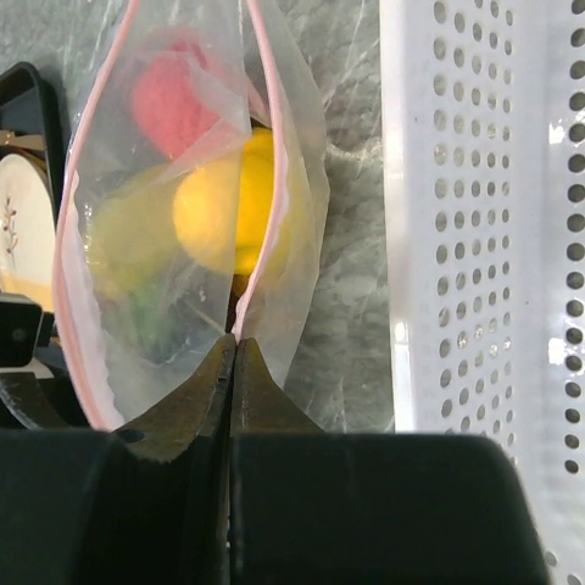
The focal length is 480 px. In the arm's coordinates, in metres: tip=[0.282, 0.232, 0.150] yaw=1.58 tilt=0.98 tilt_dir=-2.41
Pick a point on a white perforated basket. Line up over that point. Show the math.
White perforated basket: pixel (508, 96)
Spot straight below the gripper: (431, 289)
Error right in the image ≈ 0.033 m
Error up in the image ≈ 0.086 m
Image right, in the arm's axes = (cos(yaw), sin(yaw)) = (cos(1.58), sin(1.58)) = (-0.009, 1.000)
Image up, in the arm's axes = (-sin(yaw), cos(yaw)) = (-1.000, -0.009)
Move = error right · image right + error up · image up = 0.033 · (-0.009, 1.000) + 0.086 · (-1.000, -0.009) = (-0.086, 0.032) m
Goal = tip + move = (0.282, 0.232) + (-0.086, 0.032) = (0.196, 0.264) m
Distance to move = √((-0.086)² + 0.032²) = 0.092 m
Lined up before the move (within 0.02 m)? 0.092 ≥ 0.02, so no
